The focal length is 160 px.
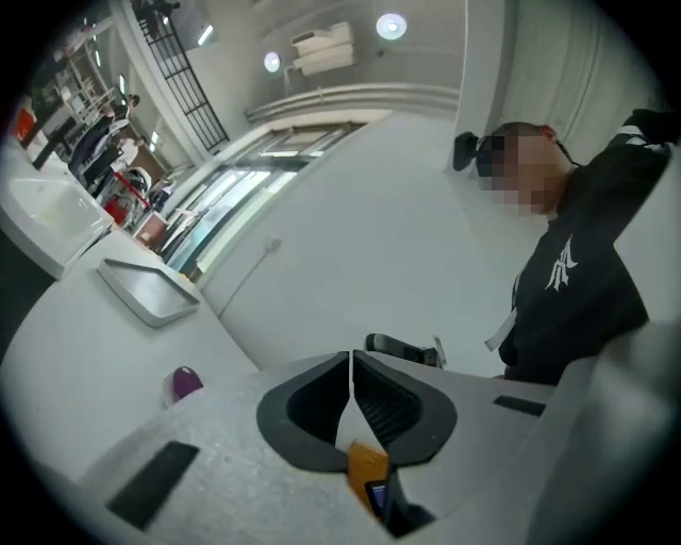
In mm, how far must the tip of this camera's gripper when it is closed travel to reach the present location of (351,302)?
624

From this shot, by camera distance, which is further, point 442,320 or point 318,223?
point 318,223

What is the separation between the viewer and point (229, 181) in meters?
2.499

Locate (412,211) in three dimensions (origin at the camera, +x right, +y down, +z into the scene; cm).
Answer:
(42.1, -37.3, 93.0)

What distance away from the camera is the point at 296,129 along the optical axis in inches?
141.93

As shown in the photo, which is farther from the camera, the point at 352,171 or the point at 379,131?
the point at 379,131

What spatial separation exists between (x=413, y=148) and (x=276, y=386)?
6.449 ft

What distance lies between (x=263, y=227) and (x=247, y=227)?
14.3cm

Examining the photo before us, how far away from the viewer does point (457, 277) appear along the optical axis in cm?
68.7

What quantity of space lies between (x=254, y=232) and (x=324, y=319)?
31.84 inches

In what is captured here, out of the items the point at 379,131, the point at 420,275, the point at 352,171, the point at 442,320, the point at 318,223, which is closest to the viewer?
the point at 442,320

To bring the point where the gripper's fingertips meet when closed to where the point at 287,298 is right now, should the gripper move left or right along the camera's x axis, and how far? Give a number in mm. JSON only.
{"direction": "left", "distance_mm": 296}

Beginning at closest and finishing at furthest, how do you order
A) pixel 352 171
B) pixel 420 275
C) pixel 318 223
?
pixel 420 275 → pixel 318 223 → pixel 352 171

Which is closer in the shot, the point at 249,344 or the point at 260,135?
the point at 249,344

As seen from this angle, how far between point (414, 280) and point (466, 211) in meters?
0.658

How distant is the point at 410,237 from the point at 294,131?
16.572ft

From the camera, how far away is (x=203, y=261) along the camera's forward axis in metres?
1.438

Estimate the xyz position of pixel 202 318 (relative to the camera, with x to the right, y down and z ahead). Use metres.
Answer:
(-0.588, 0.199, 0.524)

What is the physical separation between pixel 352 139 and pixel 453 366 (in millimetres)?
2231

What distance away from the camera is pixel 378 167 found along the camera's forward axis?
3.992ft

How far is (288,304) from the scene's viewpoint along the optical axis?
0.763 meters

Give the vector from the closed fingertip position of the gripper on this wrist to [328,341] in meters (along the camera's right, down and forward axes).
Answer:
(-0.079, 0.249, 0.547)

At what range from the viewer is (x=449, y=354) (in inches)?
20.91

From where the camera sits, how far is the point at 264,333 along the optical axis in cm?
70.6

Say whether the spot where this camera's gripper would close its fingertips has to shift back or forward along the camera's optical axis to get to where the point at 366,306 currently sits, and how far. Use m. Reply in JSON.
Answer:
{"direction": "forward", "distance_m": 0.598}

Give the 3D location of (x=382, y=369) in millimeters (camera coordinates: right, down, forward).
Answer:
(20, 53, 77)

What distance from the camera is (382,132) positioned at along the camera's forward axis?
162.6cm
